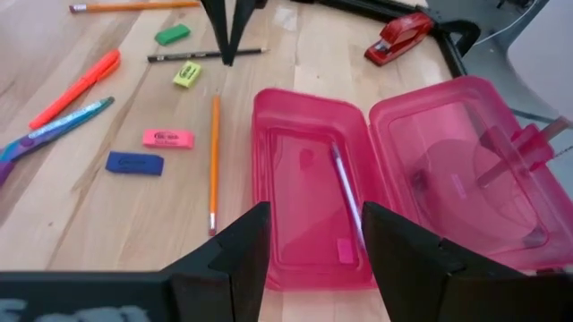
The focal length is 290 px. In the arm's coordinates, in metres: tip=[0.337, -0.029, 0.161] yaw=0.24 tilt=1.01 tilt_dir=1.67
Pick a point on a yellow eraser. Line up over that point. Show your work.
Yellow eraser: at (190, 72)
Spot straight below the gripper: (254, 303)
Error right in the image ≈ -0.105 m
Error up in the image ≈ 0.264 m
Image right, in the arm's axes = (cos(yaw), sin(yaw)) = (cos(0.24), sin(0.24)) = (0.971, 0.238)
Image up, in the arm's axes = (-sin(yaw), cos(yaw)) = (-0.238, 0.971)
Move = error right * image right + error up * image up = -0.105 * (0.971, 0.238) + 0.264 * (-0.238, 0.971) = (-0.165, 0.231) m
Target = tip + move = (0.337, -0.029) + (-0.165, 0.231) = (0.172, 0.202) m
Distance to move = sqrt((-0.165)^2 + 0.231^2) = 0.284 m
Lined up to begin with (within 0.02 m)? 0.284 >= 0.02, so no
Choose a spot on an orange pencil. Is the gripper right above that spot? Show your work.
Orange pencil: at (216, 116)
Spot straight below the gripper: (254, 303)
Error right in the image ≈ -0.063 m
Error up in the image ≈ 0.198 m
Image right, in the arm's axes = (cos(yaw), sin(yaw)) = (cos(0.24), sin(0.24)) = (0.971, 0.238)
Image up, in the arm's axes = (-sin(yaw), cos(yaw)) = (-0.238, 0.971)
Move = error right * image right + error up * image up = -0.063 * (0.971, 0.238) + 0.198 * (-0.238, 0.971) = (-0.108, 0.177) m
Target = tip + move = (0.337, -0.029) + (-0.108, 0.177) = (0.229, 0.148) m
Distance to move = sqrt((-0.108)^2 + 0.177^2) = 0.207 m
Lined up (within 0.02 m)? 0.207 >= 0.02, so no
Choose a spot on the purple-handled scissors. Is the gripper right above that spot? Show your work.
Purple-handled scissors: at (30, 142)
Spot straight below the gripper: (254, 303)
Error right in the image ≈ -0.220 m
Error up in the image ≈ 0.122 m
Image right, in the arm's axes = (cos(yaw), sin(yaw)) = (cos(0.24), sin(0.24)) = (0.971, 0.238)
Image up, in the arm's axes = (-sin(yaw), cos(yaw)) = (-0.238, 0.971)
Move = error right * image right + error up * image up = -0.220 * (0.971, 0.238) + 0.122 * (-0.238, 0.971) = (-0.243, 0.066) m
Target = tip + move = (0.337, -0.029) + (-0.243, 0.066) = (0.094, 0.037) m
Distance to move = sqrt((-0.243)^2 + 0.066^2) = 0.252 m
Lined up (within 0.02 m)? 0.252 >= 0.02, so no
